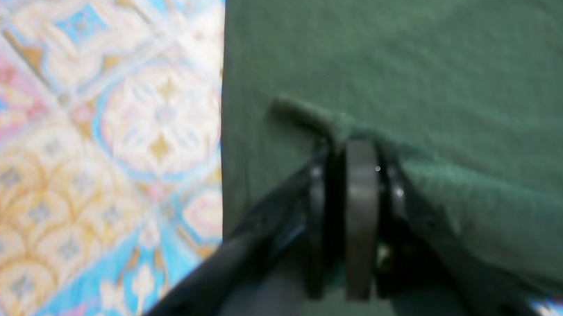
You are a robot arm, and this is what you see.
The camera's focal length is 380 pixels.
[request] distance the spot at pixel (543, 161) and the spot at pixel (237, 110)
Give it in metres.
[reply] 0.24 metres
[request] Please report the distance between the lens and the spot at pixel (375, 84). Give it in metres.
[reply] 0.29 metres
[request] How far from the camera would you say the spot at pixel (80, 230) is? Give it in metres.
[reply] 0.25 metres
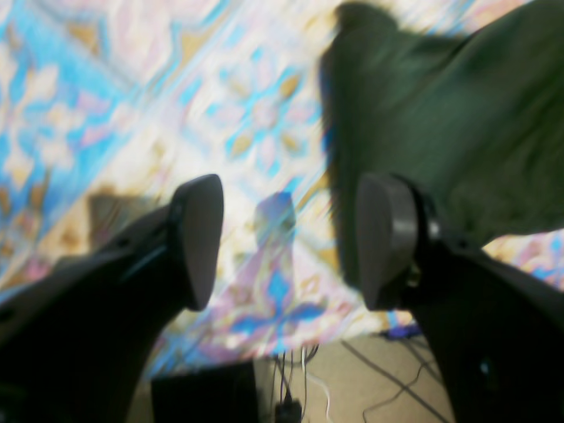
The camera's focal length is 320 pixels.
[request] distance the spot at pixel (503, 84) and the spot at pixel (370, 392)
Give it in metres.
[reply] 1.40 metres
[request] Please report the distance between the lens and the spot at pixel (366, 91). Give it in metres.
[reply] 0.17 metres
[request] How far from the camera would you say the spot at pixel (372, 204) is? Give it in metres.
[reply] 0.10 metres
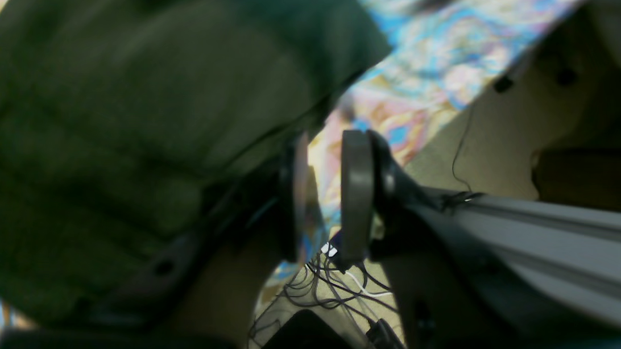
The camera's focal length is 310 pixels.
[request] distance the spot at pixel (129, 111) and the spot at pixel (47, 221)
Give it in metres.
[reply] 0.07 metres
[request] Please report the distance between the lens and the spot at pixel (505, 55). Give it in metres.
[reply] 0.25 metres
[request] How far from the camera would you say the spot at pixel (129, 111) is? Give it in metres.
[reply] 0.18 metres
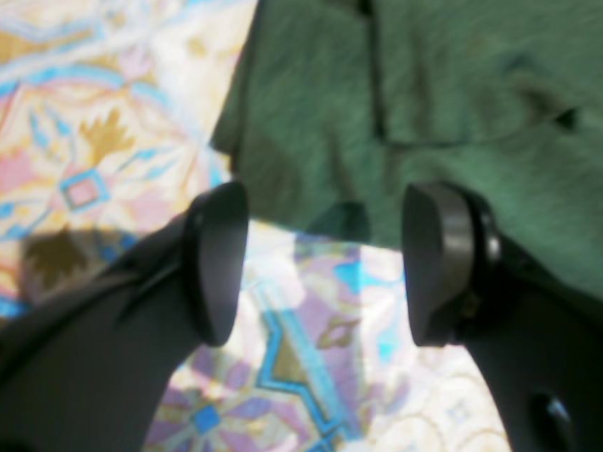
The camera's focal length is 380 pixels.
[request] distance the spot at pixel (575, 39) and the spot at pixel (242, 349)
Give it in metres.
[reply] 0.23 metres
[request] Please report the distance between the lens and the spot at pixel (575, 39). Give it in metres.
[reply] 0.20 metres
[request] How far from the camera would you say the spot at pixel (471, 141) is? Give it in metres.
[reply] 0.17 metres
